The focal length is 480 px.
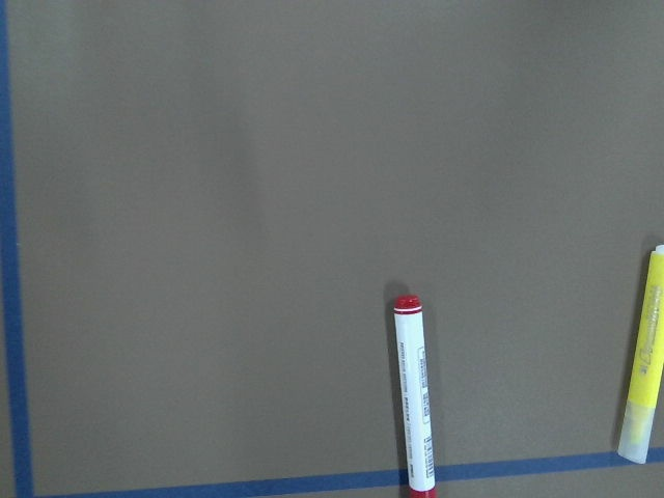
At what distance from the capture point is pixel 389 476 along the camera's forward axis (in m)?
0.29

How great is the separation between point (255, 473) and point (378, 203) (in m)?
0.17

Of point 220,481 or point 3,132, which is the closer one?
point 3,132

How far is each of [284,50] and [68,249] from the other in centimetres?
15.8

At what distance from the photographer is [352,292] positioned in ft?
0.91

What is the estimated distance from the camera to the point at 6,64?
24.7 cm

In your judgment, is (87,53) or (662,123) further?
(662,123)

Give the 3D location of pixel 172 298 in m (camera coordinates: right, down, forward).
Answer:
(-0.088, 0.026, 0.267)

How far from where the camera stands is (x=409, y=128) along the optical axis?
269 millimetres

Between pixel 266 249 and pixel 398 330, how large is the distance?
8.7cm

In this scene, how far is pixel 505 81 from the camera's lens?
0.27 m

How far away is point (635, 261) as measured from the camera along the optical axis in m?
0.29

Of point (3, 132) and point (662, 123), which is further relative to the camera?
point (662, 123)

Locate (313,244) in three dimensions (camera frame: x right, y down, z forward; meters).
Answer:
(-0.010, -0.004, 0.271)

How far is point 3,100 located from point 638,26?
35.1 cm

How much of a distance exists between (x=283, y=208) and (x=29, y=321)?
0.494 ft

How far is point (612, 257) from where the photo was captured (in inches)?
11.35

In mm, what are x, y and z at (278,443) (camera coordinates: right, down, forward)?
(-31, 112, 281)

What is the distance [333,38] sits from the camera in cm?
26.1

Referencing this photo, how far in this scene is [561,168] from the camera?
28.0 cm

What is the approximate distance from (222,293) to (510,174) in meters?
0.18
